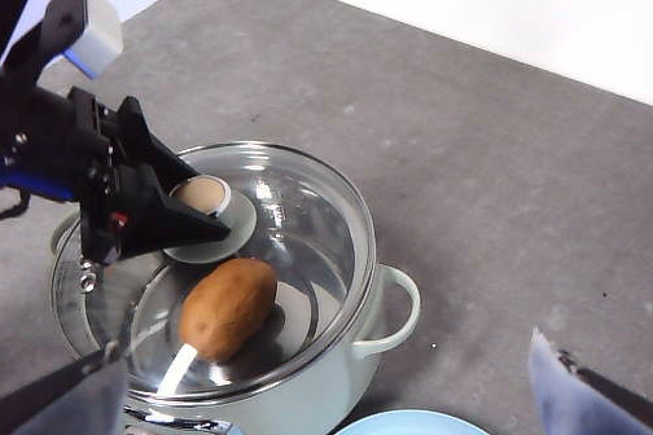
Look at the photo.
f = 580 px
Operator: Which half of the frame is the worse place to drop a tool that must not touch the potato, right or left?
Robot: left
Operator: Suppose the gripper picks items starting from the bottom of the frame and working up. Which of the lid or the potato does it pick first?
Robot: the potato
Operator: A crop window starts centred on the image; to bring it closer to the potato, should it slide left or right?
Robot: left
